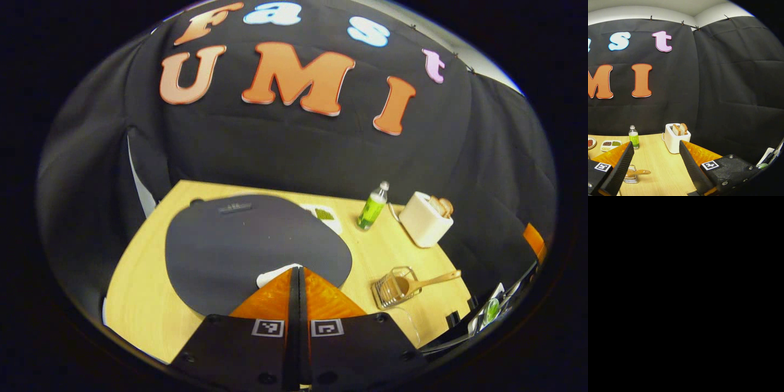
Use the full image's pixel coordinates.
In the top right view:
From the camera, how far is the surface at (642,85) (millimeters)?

728mm from the camera.

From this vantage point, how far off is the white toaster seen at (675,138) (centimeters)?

It's 50.2cm away.

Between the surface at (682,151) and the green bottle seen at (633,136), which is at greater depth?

the green bottle seen at (633,136)

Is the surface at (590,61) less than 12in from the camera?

no

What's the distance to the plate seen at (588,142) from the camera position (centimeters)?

36.8cm or so.

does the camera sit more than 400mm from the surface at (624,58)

yes

